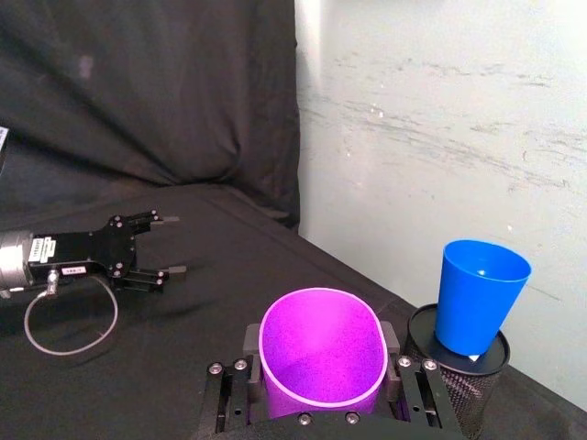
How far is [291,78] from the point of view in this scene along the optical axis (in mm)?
816

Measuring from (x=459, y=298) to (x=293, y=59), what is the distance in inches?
27.09

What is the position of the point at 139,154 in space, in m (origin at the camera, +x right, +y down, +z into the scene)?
(-0.328, -0.142, 0.771)

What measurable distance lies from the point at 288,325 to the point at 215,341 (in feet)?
0.968

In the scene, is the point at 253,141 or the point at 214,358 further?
the point at 253,141

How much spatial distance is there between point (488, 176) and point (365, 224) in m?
0.334

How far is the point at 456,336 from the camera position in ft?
0.957

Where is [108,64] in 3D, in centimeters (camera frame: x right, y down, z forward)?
(-33.6, -28.5, 65.3)

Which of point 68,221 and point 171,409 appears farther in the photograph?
point 68,221

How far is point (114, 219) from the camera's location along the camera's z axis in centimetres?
41.7

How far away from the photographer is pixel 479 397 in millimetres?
295

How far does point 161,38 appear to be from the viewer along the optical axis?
0.664m

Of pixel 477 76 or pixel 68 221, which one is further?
pixel 68 221

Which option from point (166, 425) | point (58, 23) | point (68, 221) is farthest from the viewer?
point (68, 221)

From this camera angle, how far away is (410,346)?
31.5 centimetres

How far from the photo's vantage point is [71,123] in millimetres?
675

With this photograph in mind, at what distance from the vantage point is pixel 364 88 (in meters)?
0.805

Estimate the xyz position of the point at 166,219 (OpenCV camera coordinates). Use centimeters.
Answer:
(-15.5, -0.1, 44.4)

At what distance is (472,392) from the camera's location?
289mm

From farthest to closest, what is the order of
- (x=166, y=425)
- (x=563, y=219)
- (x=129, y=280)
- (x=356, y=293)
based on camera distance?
1. (x=563, y=219)
2. (x=356, y=293)
3. (x=129, y=280)
4. (x=166, y=425)

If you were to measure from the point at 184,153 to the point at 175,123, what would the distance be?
0.072 m

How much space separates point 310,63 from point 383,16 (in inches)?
9.72

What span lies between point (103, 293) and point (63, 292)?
0.055 meters
